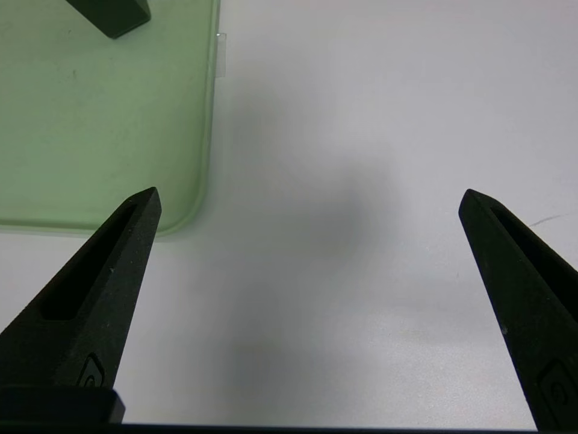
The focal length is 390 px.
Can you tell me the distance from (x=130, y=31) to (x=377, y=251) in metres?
0.227

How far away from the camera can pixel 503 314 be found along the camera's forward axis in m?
0.097

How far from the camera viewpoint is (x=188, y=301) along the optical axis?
0.249 metres

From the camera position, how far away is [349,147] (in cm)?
24.5

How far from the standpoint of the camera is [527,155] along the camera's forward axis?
0.756 ft

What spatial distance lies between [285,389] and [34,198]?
21.7 cm

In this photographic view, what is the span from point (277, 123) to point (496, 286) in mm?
181

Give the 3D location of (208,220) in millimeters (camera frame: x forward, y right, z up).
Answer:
(252, -53, -3)

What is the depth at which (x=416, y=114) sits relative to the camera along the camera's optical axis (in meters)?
0.241

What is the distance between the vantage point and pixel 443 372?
22.5 cm

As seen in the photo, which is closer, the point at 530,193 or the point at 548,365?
the point at 548,365

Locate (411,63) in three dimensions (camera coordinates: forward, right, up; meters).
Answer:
(0.245, 0.076, 0.095)

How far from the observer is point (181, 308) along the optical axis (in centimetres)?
24.9

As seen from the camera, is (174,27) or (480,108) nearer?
(480,108)

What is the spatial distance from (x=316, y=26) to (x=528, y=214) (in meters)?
0.173

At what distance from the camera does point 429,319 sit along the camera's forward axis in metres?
0.229

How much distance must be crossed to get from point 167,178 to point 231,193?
0.045 m

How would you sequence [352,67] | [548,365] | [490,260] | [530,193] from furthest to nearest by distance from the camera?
1. [352,67]
2. [530,193]
3. [490,260]
4. [548,365]

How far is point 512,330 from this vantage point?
9.2cm

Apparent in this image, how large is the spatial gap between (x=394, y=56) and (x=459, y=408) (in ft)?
0.695

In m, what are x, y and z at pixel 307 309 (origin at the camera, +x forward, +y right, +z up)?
(0.239, 0.011, -0.056)

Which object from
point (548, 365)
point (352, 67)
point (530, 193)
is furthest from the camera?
point (352, 67)

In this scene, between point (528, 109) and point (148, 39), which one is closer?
point (528, 109)
